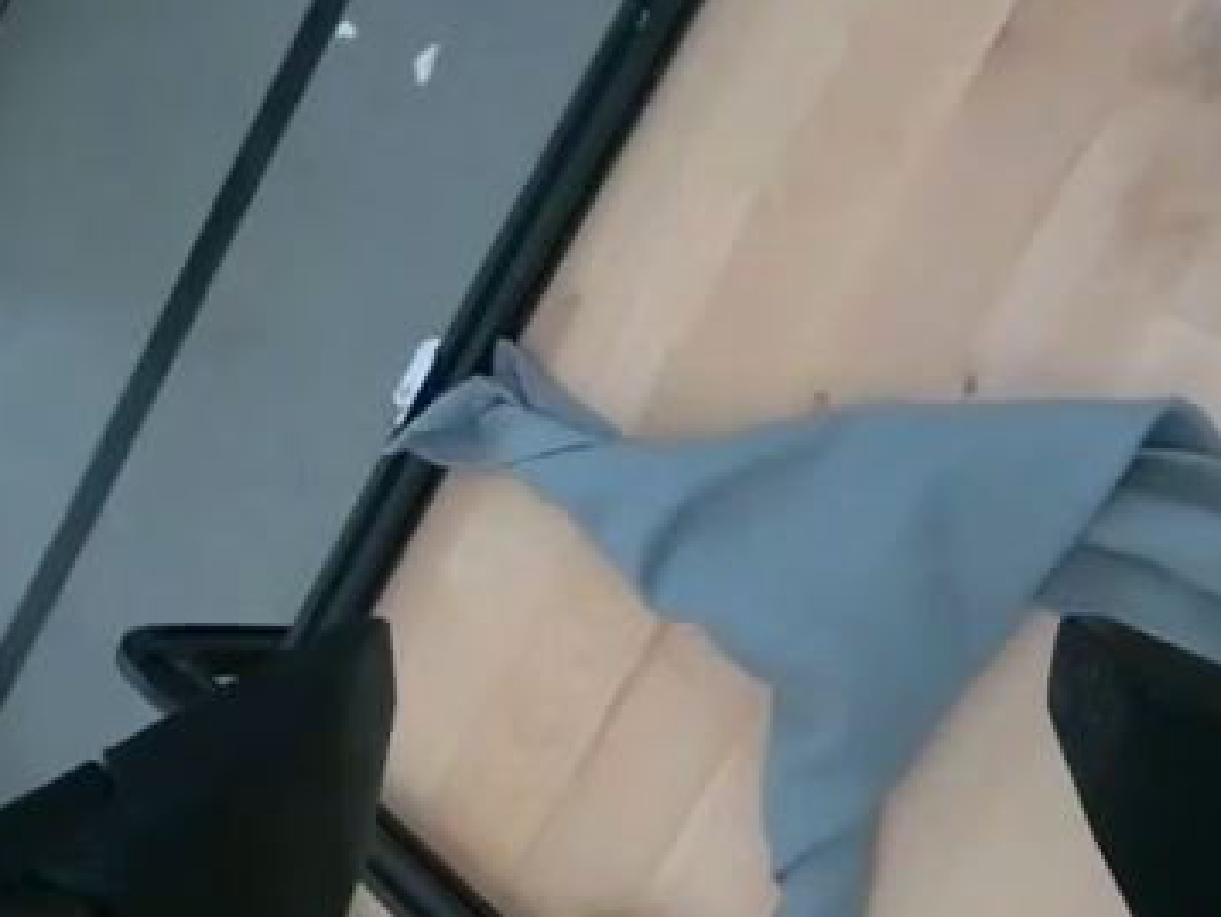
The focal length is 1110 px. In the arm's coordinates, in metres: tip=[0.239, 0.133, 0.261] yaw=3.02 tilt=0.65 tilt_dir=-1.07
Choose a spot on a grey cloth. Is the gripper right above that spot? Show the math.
Grey cloth: at (969, 576)
Spot straight below the gripper: (1016, 666)
Error right in the image ≈ -0.008 m
Error up in the image ≈ 0.026 m
Image right, in the arm's axes = (cos(yaw), sin(yaw)) = (cos(3.02), sin(3.02)) = (-0.993, 0.121)
Image up, in the arm's axes = (-sin(yaw), cos(yaw)) = (-0.121, -0.993)
Move = error right × image right + error up × image up = -0.008 × (-0.993, 0.121) + 0.026 × (-0.121, -0.993) = (0.005, -0.027) m
Target = tip + move = (0.239, 0.133) + (0.005, -0.027) = (0.244, 0.106) m
Length of the move = √(0.005² + (-0.027)²) = 0.027 m
Lined up (within 0.02 m)? 0.027 ≥ 0.02, so no
